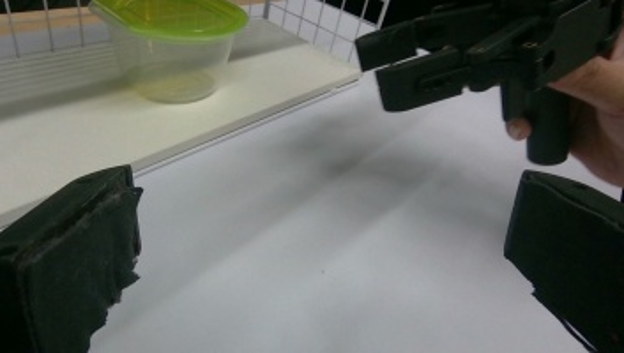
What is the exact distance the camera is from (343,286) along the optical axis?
22.0cm

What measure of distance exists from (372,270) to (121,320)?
0.456 feet

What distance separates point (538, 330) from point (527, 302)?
0.063 ft

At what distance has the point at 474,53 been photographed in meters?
0.188

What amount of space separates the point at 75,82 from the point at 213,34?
4.52 inches

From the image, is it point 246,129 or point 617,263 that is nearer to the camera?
point 617,263

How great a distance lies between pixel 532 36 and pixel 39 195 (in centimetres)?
26.6

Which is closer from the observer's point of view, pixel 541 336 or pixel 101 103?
pixel 541 336

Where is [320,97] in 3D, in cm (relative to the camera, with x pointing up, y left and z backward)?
(7.8, -0.8, -38.0)

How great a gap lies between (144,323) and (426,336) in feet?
0.475

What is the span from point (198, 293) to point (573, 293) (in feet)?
0.535

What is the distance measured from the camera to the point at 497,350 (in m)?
0.215

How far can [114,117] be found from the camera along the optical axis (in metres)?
0.260

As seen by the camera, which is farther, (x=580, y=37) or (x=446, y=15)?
(x=446, y=15)

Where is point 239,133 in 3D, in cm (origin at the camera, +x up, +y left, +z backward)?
(3.5, 5.9, -30.5)

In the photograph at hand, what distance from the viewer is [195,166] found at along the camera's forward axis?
0.867 feet

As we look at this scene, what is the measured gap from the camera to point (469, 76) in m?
0.193

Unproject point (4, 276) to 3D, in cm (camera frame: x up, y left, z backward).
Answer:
(-1.4, 4.3, -5.1)

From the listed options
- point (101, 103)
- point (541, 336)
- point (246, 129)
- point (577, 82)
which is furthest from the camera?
point (246, 129)

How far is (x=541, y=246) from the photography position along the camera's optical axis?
83mm

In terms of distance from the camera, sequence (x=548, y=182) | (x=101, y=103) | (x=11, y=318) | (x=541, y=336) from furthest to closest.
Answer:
(x=101, y=103) → (x=541, y=336) → (x=548, y=182) → (x=11, y=318)

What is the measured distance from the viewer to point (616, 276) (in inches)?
2.71

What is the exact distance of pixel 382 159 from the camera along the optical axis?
1.079ft
